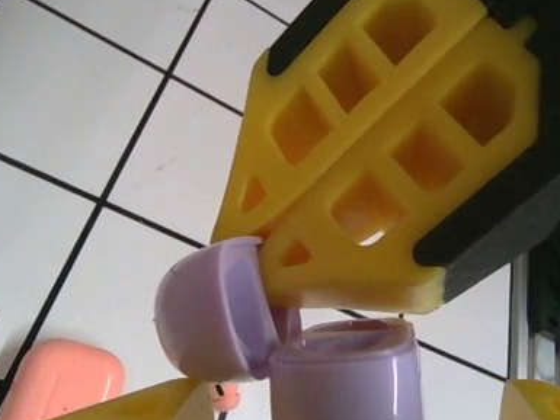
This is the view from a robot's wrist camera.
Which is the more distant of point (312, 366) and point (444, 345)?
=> point (444, 345)
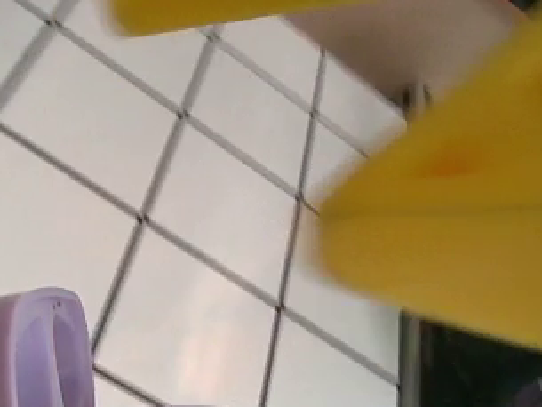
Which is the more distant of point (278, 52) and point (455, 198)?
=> point (278, 52)
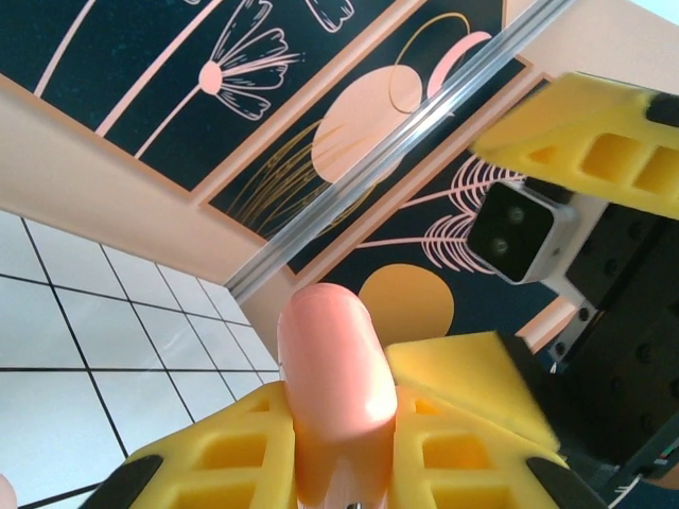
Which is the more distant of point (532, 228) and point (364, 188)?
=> point (364, 188)
